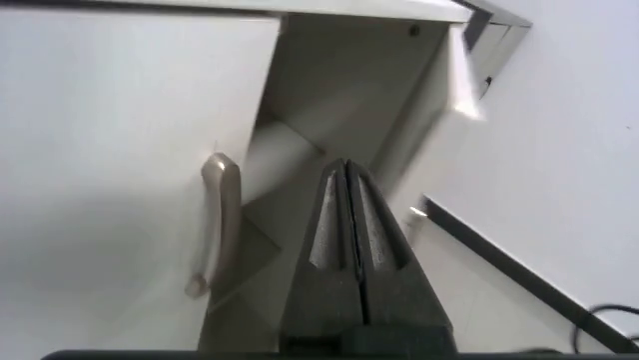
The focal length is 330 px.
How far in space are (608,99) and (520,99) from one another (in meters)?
0.183

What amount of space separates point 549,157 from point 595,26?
0.330m

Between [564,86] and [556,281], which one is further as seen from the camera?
[556,281]

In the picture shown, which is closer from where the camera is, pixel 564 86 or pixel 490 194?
pixel 564 86

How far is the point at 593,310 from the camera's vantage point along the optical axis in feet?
3.085

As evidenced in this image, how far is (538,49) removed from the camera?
0.777 meters

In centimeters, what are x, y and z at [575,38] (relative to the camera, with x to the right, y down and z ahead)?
(59.4, -33.9, 73.4)

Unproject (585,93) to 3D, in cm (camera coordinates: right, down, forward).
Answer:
(66.5, -22.8, 79.1)

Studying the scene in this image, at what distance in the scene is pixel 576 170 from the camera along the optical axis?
2.833ft

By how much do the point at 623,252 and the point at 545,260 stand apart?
0.184 meters

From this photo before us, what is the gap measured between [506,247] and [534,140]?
356 mm

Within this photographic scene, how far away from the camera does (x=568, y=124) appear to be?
2.733ft

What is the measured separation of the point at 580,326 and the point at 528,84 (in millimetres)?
748

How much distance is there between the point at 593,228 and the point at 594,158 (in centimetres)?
19.4

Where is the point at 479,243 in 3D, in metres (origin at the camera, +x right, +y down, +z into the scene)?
(0.531, 0.192, 1.059)

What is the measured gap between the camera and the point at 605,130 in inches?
31.35

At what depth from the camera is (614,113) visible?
764mm

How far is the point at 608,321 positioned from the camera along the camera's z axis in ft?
3.027

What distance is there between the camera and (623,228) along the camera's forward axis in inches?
32.16

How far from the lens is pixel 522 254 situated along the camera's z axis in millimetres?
1012
